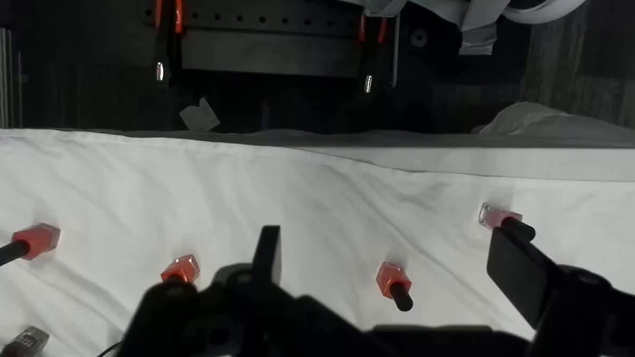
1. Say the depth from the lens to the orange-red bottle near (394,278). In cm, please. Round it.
Approx. 45 cm.
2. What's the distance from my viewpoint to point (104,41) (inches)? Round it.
Approx. 20 in.
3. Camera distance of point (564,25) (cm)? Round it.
Approx. 141 cm.
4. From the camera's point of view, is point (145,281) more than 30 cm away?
Yes.
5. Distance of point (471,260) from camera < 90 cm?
Yes.
